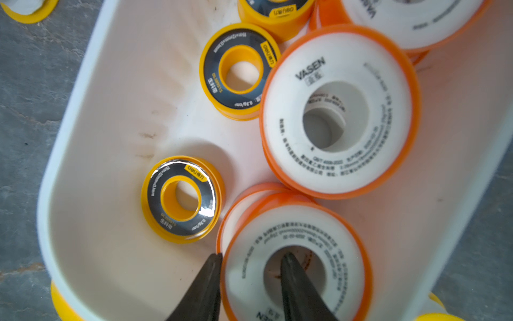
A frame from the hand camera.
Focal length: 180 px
[INFO] the yellow spool near (x=241, y=42) offset from gripper (L/R): Left by 0.7 cm
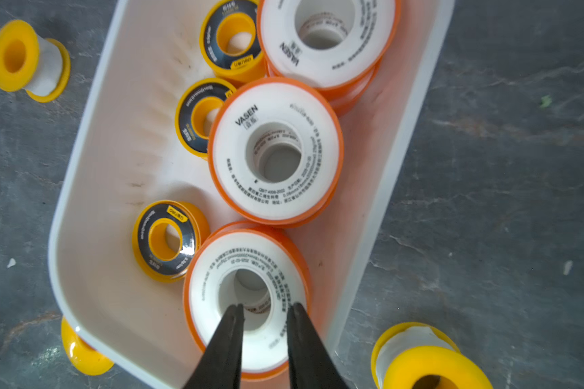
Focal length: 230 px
[INFO] the white storage box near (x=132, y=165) offset from gripper (L/R): Left by 9.6 cm
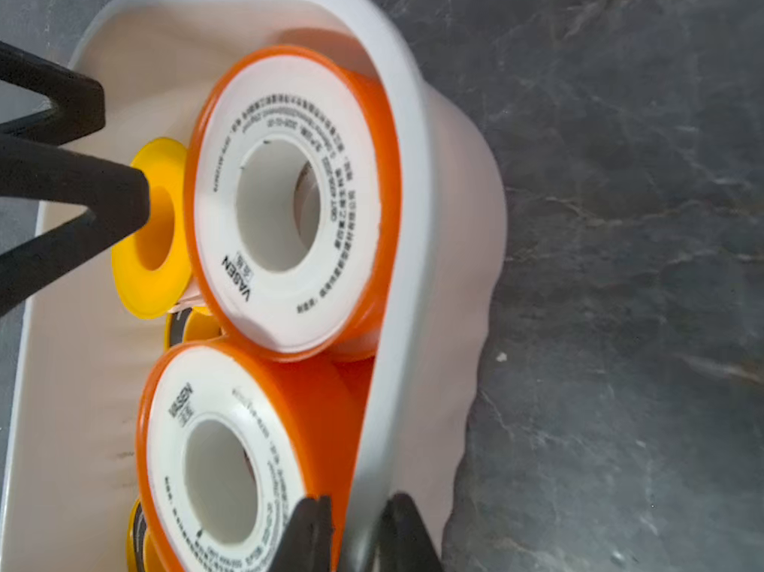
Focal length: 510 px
[INFO] the white rectangular plastic tub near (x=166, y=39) offset from gripper (L/R): Left by 6.2 cm
